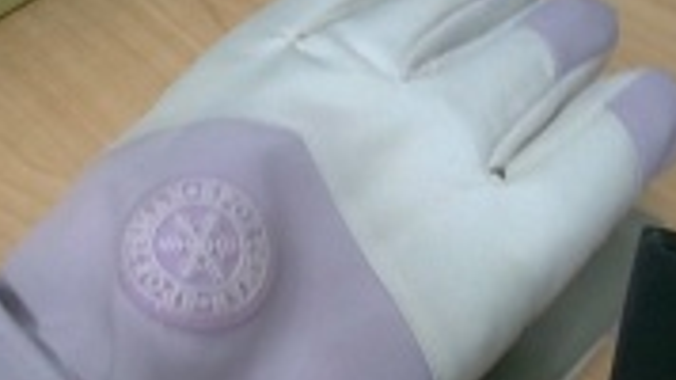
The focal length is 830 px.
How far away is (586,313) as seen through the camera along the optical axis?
8.22 inches

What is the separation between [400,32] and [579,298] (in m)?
0.079

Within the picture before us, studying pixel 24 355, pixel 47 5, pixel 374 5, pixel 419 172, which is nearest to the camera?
pixel 24 355

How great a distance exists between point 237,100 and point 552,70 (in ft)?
0.236

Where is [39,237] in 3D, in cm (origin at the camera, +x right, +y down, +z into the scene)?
(-6.1, 1.0, 16.1)

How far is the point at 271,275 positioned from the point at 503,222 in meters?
0.046

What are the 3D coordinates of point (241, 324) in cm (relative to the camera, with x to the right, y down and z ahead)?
(-1.7, 2.4, 14.4)

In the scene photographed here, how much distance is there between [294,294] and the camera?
0.152 metres

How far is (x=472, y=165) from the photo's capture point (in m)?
0.171

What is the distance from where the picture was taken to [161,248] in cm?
14.5

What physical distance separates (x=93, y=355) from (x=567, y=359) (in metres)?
0.114

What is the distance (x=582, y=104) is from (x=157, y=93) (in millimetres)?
150

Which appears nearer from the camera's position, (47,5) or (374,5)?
(374,5)

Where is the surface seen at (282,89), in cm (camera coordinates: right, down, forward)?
(-1.2, -2.1, 17.7)

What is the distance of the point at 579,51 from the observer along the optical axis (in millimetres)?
205

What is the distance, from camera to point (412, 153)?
0.171 meters

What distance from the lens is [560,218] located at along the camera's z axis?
0.544 ft

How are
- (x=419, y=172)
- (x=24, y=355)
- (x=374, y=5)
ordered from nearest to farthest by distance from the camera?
(x=24, y=355)
(x=419, y=172)
(x=374, y=5)

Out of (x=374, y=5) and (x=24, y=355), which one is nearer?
(x=24, y=355)

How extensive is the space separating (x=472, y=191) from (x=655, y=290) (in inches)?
2.99

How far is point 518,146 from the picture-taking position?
0.179 metres

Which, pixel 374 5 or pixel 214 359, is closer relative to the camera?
pixel 214 359

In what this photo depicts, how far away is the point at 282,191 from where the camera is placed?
0.521ft
